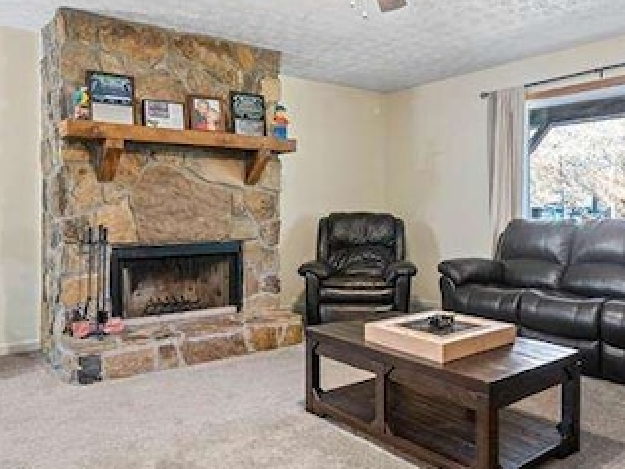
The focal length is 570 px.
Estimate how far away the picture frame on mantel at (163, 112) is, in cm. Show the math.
Edge pixels: (141, 112), (185, 115)
Actual size ≈ 34.2 cm
Size in pixels = √((185 - 141)² + (115 - 112)²) = 44 px
Distance = focal length × actual size / size in pixels = 570 × 34.2 / 44 = 443.0 cm
